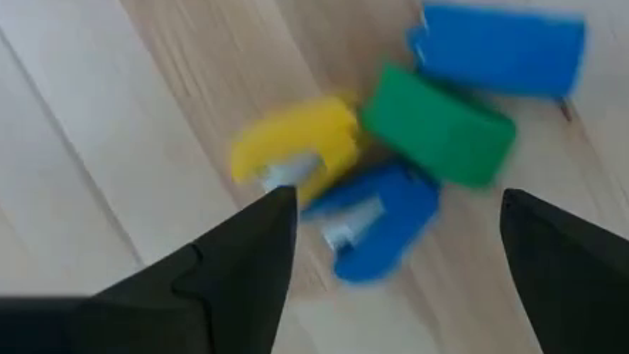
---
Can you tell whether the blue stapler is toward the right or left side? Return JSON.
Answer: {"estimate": "right"}
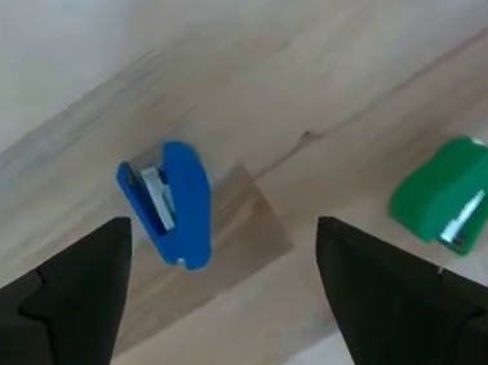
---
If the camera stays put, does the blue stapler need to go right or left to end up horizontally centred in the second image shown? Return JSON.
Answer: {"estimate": "right"}
